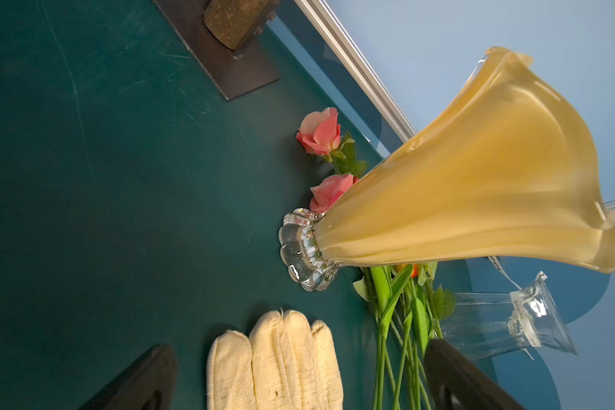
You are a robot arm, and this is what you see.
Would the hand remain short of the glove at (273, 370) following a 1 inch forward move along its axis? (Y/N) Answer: Y.
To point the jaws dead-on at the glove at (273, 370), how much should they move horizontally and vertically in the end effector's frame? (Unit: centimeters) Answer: Go 2.1 centimeters to the left and 11.5 centimeters down.
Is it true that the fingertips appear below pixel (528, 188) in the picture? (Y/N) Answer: Y.
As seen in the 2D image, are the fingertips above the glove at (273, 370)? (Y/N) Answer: Y.
